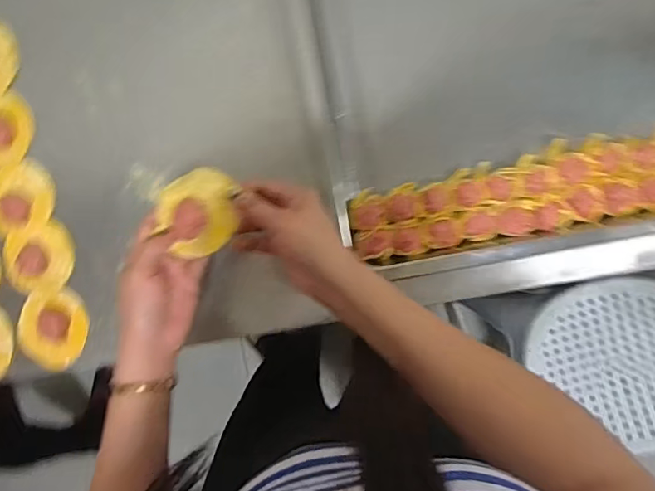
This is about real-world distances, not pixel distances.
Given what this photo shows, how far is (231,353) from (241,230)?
2.961 feet

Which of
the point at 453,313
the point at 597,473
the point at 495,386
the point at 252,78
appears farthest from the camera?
the point at 453,313

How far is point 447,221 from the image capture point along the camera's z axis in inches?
19.56

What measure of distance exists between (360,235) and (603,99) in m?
0.280

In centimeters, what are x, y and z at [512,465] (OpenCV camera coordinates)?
(11.5, 14.2, 35.1)

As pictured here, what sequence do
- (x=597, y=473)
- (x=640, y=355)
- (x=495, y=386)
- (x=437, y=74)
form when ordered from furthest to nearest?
(x=640, y=355)
(x=437, y=74)
(x=495, y=386)
(x=597, y=473)

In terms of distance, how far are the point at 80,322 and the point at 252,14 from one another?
0.393 metres

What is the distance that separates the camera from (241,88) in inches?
21.55

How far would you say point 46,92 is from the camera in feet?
1.757

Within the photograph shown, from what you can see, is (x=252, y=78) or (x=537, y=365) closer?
(x=252, y=78)

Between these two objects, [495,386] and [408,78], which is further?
[408,78]

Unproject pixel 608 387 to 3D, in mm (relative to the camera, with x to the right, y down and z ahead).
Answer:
(420, 219, 865)

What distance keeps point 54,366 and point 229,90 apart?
1.194ft

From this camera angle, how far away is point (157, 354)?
1.311ft

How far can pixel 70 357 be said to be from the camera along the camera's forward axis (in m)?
0.534

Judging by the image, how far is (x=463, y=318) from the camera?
45.48 inches

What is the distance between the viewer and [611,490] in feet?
1.065

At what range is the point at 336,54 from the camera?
0.527 m

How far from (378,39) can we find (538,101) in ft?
0.661

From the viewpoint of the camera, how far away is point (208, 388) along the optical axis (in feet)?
4.010

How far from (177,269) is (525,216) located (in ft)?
1.048

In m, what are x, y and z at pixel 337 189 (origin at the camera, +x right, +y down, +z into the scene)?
(0.006, -0.052, 0.485)
